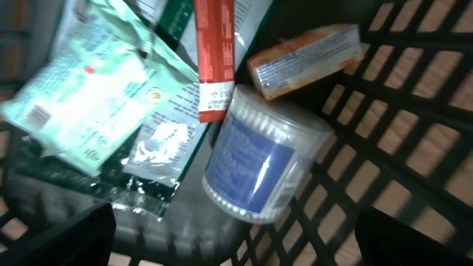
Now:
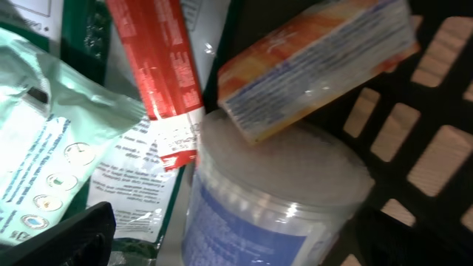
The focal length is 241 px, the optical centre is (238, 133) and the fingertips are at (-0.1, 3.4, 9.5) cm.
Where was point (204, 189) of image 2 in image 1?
[236, 120]
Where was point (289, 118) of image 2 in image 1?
[291, 86]
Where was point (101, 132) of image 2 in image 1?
[171, 83]
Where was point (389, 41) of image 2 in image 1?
[349, 50]
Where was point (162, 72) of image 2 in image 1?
[216, 52]
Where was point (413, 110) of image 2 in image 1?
[361, 94]
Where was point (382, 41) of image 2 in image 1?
[345, 49]
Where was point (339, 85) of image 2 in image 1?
[322, 70]
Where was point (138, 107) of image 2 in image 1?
[193, 74]
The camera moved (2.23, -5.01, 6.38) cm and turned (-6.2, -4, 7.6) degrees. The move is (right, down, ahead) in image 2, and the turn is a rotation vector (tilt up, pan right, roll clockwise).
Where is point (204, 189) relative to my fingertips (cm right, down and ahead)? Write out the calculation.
Match in image 1: (236, 120)
Lens distortion: small
With the camera's turn undone = (236, 120) rotated by (6.2, 4, -7.6) degrees = (249, 93)
Disparity in y = 93 - 189 = -96 px
Pixels from centre = 93 - 133 = -40 px
Depth = (focal length · move down - pixels from centre · move ahead) / disparity = (241 · (-5.01) - (-40) · 6.38) / (-96) = (-1207.41 - (-255.2)) / (-96) = -952.21 / (-96) = 9.9 cm
Right of the camera = (x - centre x) · depth / focal length = (204 - 238) · 9.9 / 241 = -1.4 cm
Down from the camera = (y - centre y) · depth / focal length = (189 - 133) · 9.9 / 241 = 2.3 cm
Offset = (right, down, depth) - fingertips = (-1.4, 2.3, 9.9) - (-0.1, 3.4, 9.5) = (-1.3, -1.1, 0.4) cm
Between the fingers? maybe
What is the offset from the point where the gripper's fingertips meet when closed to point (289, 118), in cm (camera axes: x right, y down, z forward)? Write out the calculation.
Match in image 1: (291, 86)
Lens distortion: small
With the camera's turn undone = (291, 86) rotated by (6.2, 4, -7.6) degrees = (302, 49)
Disparity in y = 49 - 118 = -69 px
Pixels from centre = 49 - 133 = -84 px
Depth = (focal length · move down - pixels from centre · move ahead) / disparity = (241 · (-5.01) - (-84) · 6.38) / (-69) = (-1207.41 - (-535.92)) / (-69) = -671.49 / (-69) = 9.7 cm
Right of the camera = (x - centre x) · depth / focal length = (289 - 238) · 9.7 / 241 = 2.1 cm
Down from the camera = (y - centre y) · depth / focal length = (118 - 133) · 9.7 / 241 = -0.6 cm
Offset = (right, down, depth) - fingertips = (2.1, -0.6, 9.7) - (-0.1, 3.4, 9.5) = (2.2, -4.0, 0.2) cm
Between the fingers? no
